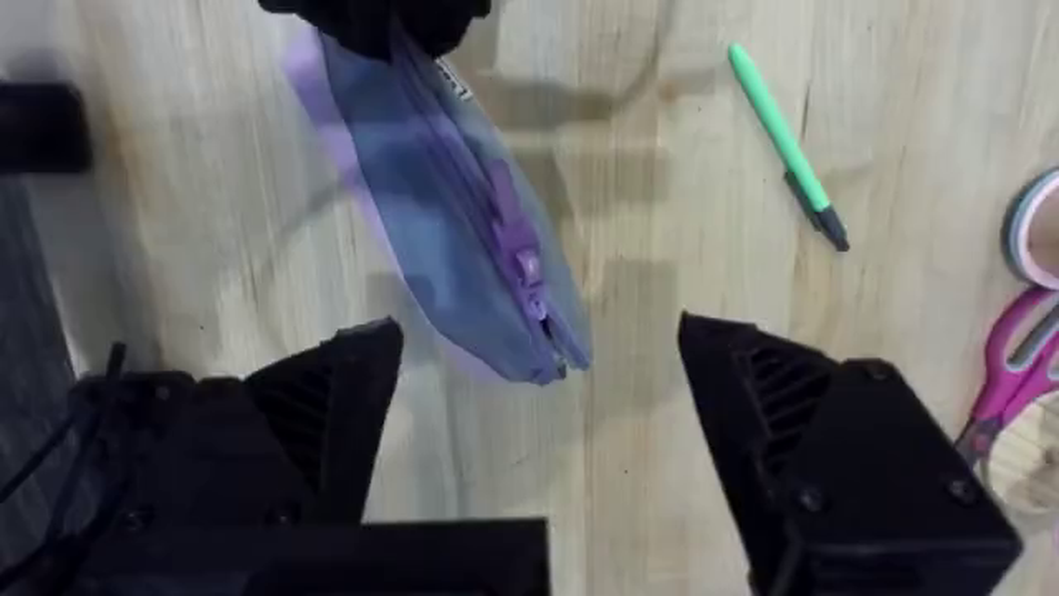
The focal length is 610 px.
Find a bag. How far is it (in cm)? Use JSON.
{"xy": [444, 212], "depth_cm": 27.4}
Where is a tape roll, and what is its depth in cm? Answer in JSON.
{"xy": [1033, 224], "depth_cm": 37.6}
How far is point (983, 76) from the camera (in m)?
0.365
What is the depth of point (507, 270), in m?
0.260
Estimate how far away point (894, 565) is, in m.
0.100
